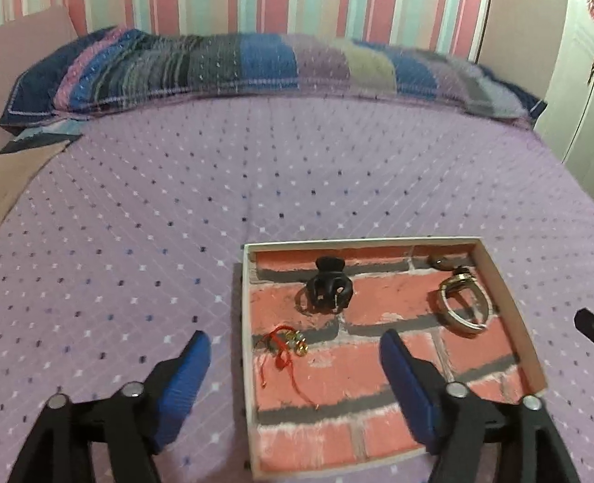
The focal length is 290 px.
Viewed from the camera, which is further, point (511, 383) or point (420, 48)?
point (420, 48)

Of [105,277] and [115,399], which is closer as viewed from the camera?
[115,399]

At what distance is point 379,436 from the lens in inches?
8.29

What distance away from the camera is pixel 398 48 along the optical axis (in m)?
1.020

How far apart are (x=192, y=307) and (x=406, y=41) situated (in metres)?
1.611

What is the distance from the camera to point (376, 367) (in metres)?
0.260

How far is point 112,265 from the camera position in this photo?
0.322 m

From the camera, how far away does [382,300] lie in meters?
0.315

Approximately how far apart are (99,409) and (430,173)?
23.41 inches

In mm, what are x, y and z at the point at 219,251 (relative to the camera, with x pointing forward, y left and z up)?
(354, 98, -12)

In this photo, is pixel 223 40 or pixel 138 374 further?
pixel 223 40

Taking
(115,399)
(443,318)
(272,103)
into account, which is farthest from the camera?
(272,103)

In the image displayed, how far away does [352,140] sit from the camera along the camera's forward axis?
58.2 centimetres

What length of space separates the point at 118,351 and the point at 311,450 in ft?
0.727

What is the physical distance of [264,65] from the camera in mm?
727

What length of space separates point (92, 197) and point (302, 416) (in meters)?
0.483

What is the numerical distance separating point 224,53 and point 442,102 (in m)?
0.750

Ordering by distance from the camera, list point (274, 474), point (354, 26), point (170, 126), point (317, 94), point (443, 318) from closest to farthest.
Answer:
1. point (274, 474)
2. point (443, 318)
3. point (170, 126)
4. point (317, 94)
5. point (354, 26)

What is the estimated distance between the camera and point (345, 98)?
0.777 metres

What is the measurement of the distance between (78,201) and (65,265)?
156 mm

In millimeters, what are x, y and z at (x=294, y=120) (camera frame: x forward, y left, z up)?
(639, 6, 289)

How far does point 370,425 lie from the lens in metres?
0.219

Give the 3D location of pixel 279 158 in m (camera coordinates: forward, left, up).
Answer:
(0.507, 0.032, 0.151)
